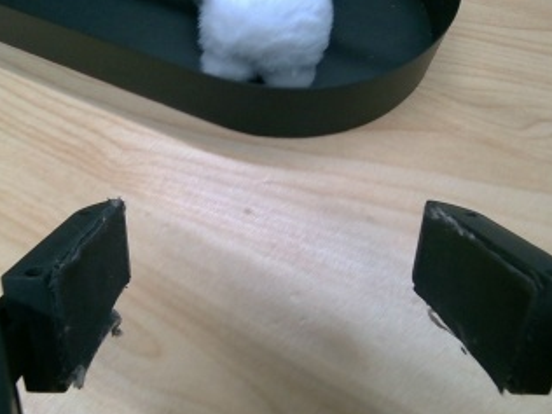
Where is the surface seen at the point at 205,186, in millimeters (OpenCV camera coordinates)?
(-30, -9, 156)

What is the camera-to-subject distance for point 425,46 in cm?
19.6

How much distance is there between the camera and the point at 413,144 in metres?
0.170

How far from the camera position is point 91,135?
166 mm

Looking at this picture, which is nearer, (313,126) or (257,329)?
(257,329)

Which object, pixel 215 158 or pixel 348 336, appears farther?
pixel 215 158

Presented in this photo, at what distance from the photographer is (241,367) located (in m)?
0.124

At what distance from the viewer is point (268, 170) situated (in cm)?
16.1

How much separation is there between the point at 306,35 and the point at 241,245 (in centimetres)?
8.6

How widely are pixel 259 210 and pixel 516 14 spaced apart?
0.592 feet

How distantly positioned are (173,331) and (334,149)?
99 millimetres

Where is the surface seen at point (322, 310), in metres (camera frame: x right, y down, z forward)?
(0.016, 0.036, 0.135)

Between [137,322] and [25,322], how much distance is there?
0.069m

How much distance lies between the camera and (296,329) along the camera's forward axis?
0.430 feet

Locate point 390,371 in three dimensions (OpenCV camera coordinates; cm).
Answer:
(3.7, 5.3, 12.7)

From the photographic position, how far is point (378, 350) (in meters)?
0.129

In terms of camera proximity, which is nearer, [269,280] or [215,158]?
[269,280]

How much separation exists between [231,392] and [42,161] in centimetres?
12.5

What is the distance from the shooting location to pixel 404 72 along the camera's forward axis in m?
0.155

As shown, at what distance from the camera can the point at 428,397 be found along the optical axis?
0.406ft

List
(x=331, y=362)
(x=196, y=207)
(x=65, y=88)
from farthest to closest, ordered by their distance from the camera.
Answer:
(x=65, y=88) → (x=196, y=207) → (x=331, y=362)

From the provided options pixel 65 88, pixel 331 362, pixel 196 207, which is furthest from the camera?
pixel 65 88
